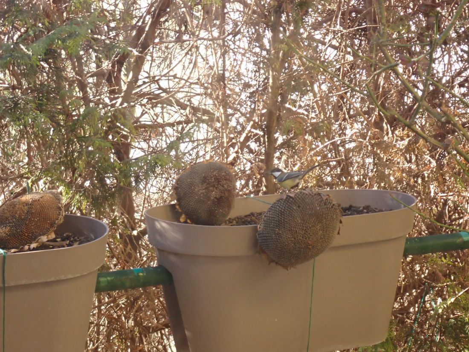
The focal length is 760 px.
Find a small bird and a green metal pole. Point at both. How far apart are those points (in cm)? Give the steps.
Small bird: pixel (290, 177), depth: about 215.1 cm
Green metal pole: pixel (132, 278), depth: about 170.9 cm
Difference in the image plane: about 44.6 cm
Depth difference = 215.1 - 170.9 = 44.2 cm
Total distance = sqrt(difference in the image plane^2 + depth difference^2) = sqrt(44.6^2 + 44.2^2) = 62.8 cm
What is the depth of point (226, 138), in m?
2.848
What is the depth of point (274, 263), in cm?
164.5
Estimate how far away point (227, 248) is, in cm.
161.7
